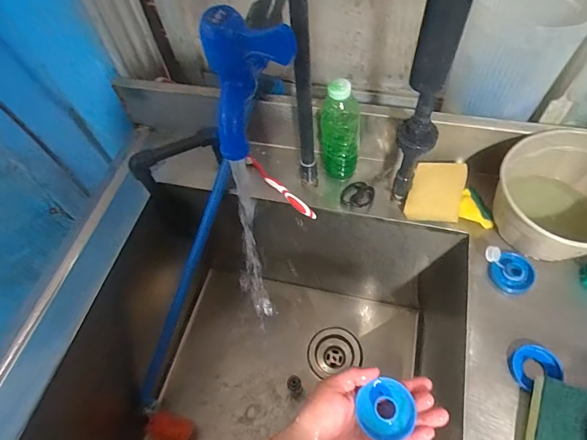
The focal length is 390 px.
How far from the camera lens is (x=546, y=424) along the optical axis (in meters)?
0.417

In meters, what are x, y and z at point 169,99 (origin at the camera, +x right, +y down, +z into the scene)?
(-0.246, -0.239, 0.774)

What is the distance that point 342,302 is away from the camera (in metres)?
0.879

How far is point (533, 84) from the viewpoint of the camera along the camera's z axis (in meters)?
0.507

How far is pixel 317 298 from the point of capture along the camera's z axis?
88.9 cm

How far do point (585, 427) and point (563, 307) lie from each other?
16.1 centimetres

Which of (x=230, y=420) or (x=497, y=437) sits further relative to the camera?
(x=230, y=420)

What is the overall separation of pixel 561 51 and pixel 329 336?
2.198 ft

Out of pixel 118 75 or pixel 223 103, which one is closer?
pixel 223 103

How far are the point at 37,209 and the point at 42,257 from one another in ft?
0.360

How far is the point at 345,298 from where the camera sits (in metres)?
0.879

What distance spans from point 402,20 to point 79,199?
0.765m

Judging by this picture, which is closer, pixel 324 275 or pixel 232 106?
pixel 232 106

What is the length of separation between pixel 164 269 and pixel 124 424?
312 mm

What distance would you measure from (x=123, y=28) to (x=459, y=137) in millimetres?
655

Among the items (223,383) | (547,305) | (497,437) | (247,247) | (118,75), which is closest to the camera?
(247,247)

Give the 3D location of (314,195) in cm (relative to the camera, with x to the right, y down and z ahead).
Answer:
(3.7, -4.2, 67.2)

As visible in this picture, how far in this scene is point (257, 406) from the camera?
797 millimetres

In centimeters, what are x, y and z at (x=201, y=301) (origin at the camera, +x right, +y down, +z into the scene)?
(-21.9, 19.4, 92.9)

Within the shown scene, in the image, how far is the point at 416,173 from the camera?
615 mm

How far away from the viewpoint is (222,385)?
0.829 metres

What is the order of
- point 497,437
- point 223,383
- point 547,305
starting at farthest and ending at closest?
point 223,383
point 547,305
point 497,437

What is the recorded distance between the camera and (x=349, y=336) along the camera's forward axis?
0.867 metres
